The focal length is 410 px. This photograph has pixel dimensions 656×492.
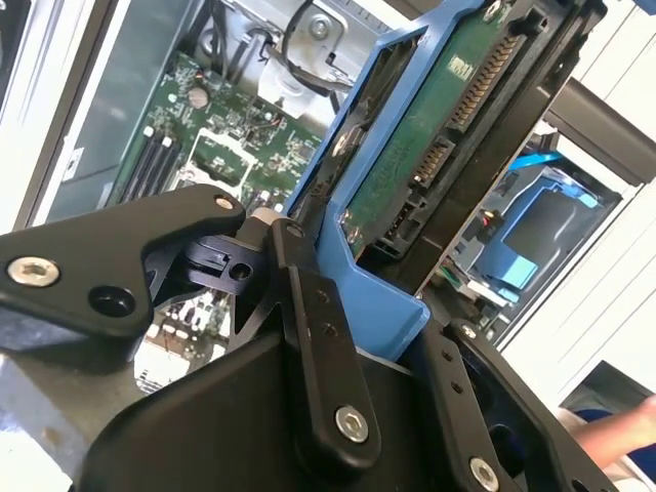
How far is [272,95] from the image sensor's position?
1.178 ft

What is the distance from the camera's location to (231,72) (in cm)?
44.1

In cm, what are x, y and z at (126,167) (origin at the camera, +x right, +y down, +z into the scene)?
(-22.5, -8.6, 45.4)

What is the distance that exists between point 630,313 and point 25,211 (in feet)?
2.519

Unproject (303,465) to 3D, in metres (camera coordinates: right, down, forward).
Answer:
(-0.003, 0.034, 0.062)

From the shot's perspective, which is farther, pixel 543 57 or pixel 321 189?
pixel 321 189

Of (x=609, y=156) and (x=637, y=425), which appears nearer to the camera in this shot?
(x=609, y=156)

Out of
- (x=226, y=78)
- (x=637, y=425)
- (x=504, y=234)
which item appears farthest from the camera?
(x=637, y=425)

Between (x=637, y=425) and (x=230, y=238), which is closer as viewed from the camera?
(x=230, y=238)

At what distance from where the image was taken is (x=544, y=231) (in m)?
0.404

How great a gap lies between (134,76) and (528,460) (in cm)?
39.9

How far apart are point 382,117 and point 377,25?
0.812 ft

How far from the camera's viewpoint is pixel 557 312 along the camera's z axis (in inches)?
23.25

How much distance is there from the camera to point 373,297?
0.362 ft

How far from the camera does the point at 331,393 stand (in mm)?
69

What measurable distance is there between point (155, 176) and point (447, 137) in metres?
0.413

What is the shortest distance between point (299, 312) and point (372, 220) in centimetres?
4.9

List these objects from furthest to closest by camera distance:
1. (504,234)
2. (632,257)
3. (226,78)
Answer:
(632,257)
(226,78)
(504,234)

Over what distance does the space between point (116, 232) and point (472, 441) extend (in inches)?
3.21

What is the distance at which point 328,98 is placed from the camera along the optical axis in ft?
1.474

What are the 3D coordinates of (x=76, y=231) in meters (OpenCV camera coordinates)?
(-0.048, -0.003, 0.077)

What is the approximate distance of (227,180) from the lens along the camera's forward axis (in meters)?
0.463

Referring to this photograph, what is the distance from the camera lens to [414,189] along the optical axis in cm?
11.9
